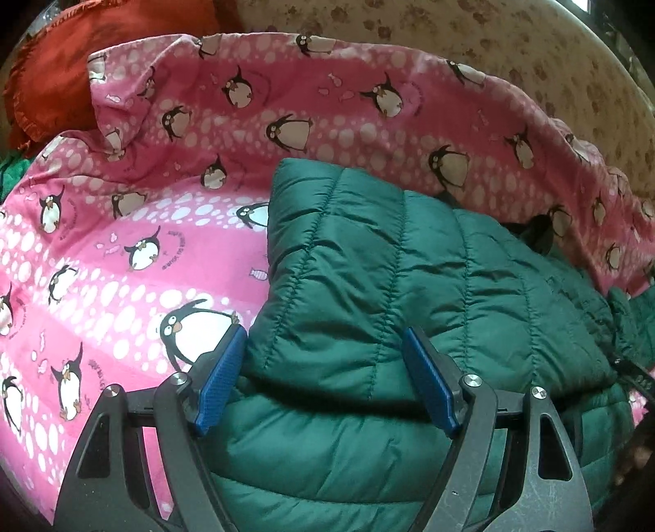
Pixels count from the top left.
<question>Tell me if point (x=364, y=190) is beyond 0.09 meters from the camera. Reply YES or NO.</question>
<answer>YES.</answer>
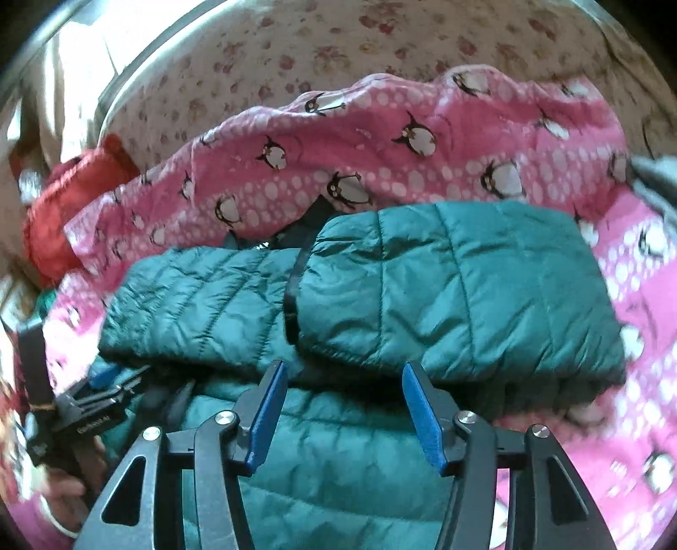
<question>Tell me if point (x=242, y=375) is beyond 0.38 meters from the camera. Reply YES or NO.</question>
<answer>NO.</answer>
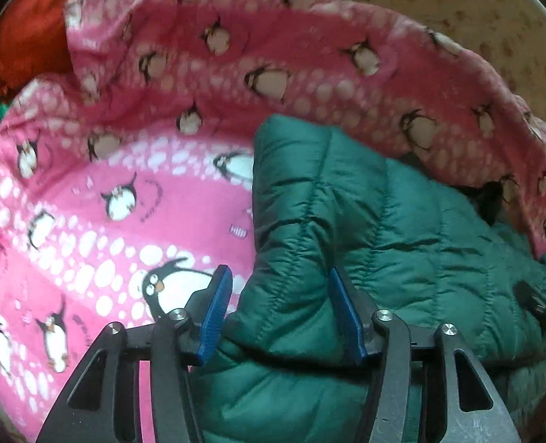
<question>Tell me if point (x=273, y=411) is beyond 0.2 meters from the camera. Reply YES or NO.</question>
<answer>NO.</answer>
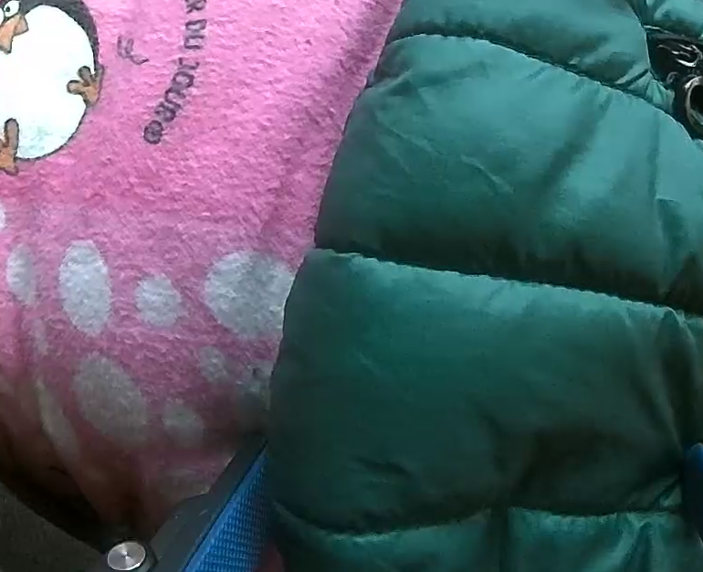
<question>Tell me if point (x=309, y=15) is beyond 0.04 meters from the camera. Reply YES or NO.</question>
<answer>YES.</answer>
